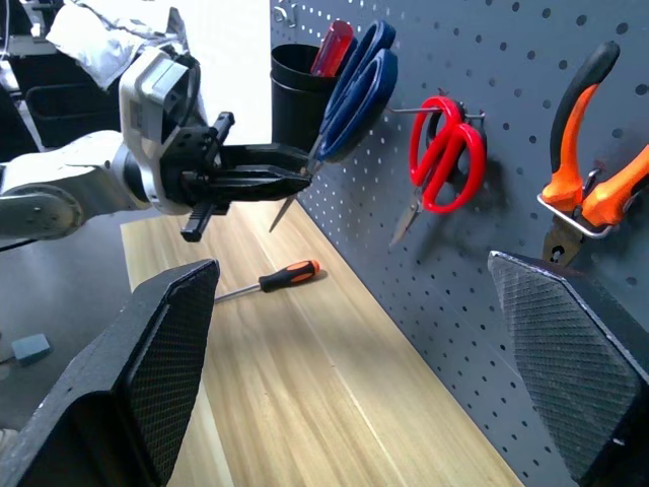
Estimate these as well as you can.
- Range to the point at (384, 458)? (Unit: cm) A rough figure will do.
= 36
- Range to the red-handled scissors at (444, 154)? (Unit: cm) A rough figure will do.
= 30
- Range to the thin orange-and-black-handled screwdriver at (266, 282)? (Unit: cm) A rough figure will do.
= 53
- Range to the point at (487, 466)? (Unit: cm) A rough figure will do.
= 36
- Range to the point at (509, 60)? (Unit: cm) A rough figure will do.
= 28
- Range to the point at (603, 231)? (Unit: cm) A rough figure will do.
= 22
